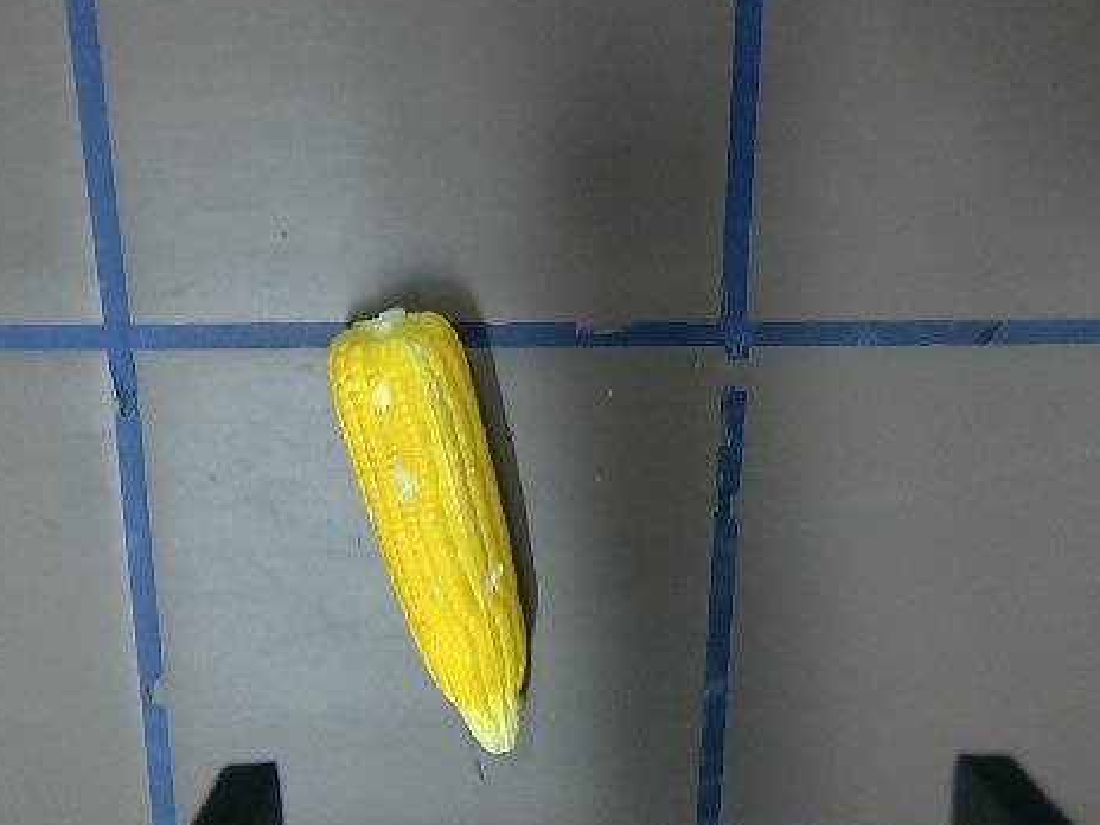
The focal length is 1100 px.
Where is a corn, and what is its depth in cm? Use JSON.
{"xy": [399, 368], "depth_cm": 37.7}
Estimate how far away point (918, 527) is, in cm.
44.9
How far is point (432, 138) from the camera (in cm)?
40.1
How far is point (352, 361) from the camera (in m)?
0.381
